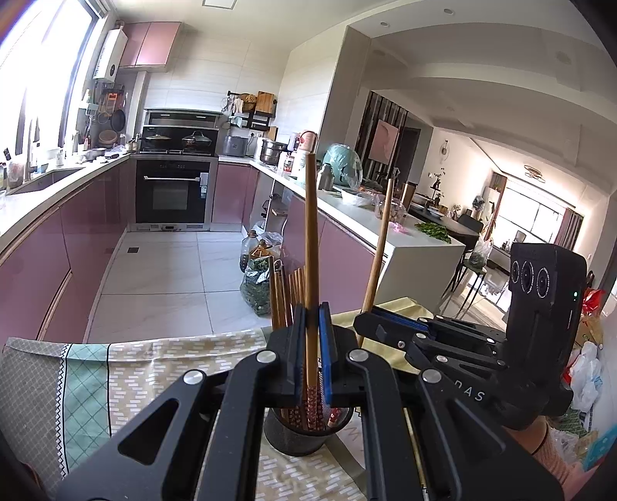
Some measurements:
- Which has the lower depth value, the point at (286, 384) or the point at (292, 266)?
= point at (286, 384)
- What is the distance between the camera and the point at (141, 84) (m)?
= 1.59
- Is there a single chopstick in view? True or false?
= True.
